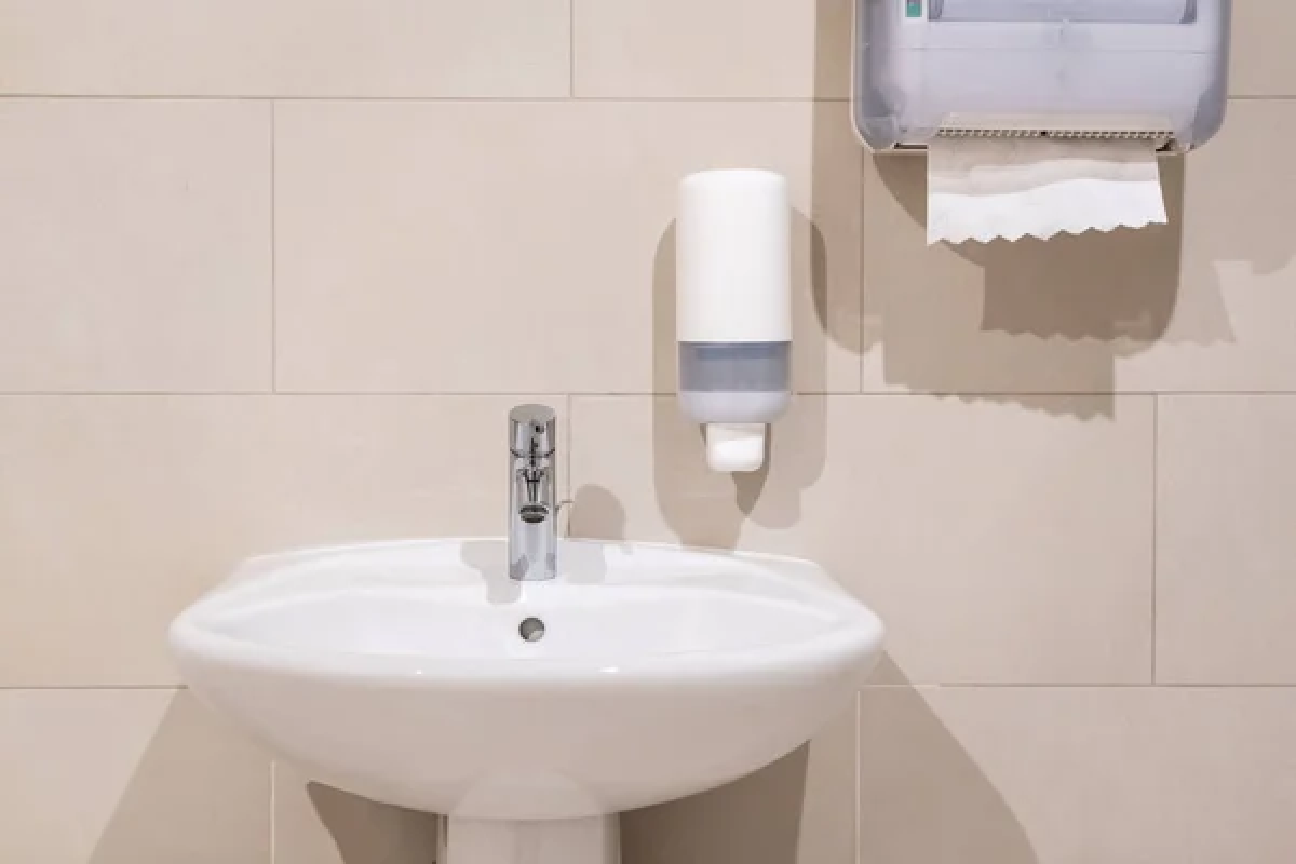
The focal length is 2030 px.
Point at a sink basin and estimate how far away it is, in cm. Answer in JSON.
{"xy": [528, 670], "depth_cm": 162.3}
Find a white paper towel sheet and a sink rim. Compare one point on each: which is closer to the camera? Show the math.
White paper towel sheet: pixel (1040, 189), depth ~ 195.6 cm
Sink rim: pixel (538, 668), depth ~ 162.6 cm
Comparison: 162.6 < 195.6
Closer to the camera: sink rim
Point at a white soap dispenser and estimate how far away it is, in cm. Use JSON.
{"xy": [733, 309], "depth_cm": 193.7}
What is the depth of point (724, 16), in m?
2.060
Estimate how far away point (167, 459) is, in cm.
206.7
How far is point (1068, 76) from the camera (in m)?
1.900
